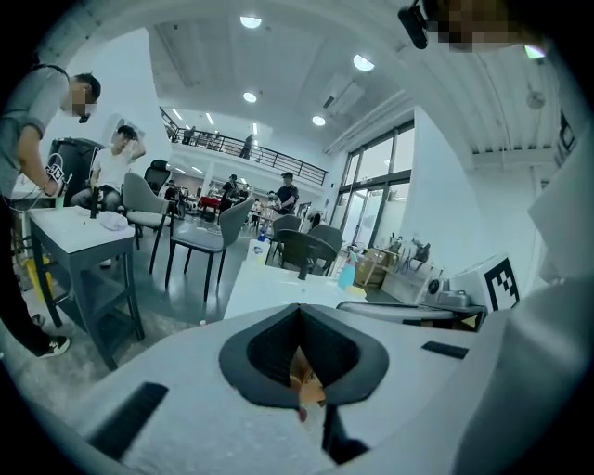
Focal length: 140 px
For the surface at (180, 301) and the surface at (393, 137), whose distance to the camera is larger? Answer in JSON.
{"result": "surface at (393, 137)"}
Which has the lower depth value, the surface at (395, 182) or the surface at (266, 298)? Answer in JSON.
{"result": "surface at (266, 298)"}
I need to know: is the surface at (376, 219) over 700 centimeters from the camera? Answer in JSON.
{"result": false}
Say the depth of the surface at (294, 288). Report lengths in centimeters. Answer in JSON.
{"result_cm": 59}
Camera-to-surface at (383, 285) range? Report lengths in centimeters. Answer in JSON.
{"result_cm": 232}
